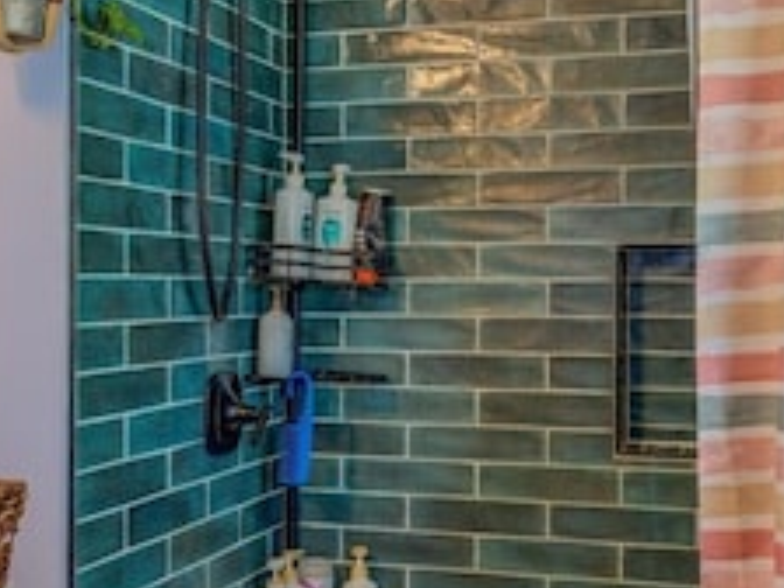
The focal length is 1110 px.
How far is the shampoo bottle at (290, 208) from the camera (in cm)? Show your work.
Edges: (296, 151), (289, 281)
True size ≈ 29.3 cm
Size in pixels = √((296 - 289)² + (281 - 151)²) = 130 px
Distance from the camera = focal length · true size / size in pixels = 1110 · 29.3 / 130 = 250.2 cm
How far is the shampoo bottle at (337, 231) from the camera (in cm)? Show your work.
Edges: (338, 164), (332, 283)
True size ≈ 27.5 cm
Size in pixels = √((338 - 332)² + (283 - 164)²) = 119 px
Distance from the camera = focal length · true size / size in pixels = 1110 · 27.5 / 119 = 256.5 cm
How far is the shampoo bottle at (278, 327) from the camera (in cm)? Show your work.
Edges: (276, 285), (275, 380)
True size ≈ 22.1 cm
Size in pixels = √((276 - 275)² + (380 - 285)²) = 95 px
Distance from the camera = focal length · true size / size in pixels = 1110 · 22.1 / 95 = 258.2 cm
